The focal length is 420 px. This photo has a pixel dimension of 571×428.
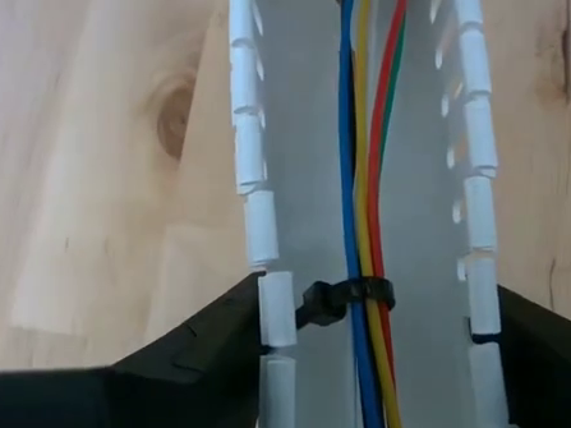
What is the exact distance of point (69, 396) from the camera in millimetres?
37

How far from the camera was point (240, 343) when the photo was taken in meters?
0.075

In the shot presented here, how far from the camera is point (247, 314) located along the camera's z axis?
3.19 inches

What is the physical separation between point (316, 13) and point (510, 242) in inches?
3.78

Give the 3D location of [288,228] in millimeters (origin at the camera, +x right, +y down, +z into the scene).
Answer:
(1, 4, 124)

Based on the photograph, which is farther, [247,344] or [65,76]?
[65,76]

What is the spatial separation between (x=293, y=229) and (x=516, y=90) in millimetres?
79

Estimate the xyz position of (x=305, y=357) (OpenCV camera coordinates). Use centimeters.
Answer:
(0.6, 4.0, 11.6)

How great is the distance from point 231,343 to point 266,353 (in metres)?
0.018

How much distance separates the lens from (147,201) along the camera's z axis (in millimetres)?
134

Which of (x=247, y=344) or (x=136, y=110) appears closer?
(x=247, y=344)

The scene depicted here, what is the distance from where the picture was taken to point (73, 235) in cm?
13.7

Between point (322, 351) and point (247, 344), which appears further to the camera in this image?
point (322, 351)

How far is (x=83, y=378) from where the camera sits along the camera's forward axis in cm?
3.7

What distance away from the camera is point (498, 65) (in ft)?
0.391

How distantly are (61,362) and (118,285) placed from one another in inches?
1.06

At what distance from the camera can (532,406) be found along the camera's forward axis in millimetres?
68

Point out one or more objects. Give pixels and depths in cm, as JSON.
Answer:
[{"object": "white duct", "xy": [303, 156], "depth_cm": 12.8}]
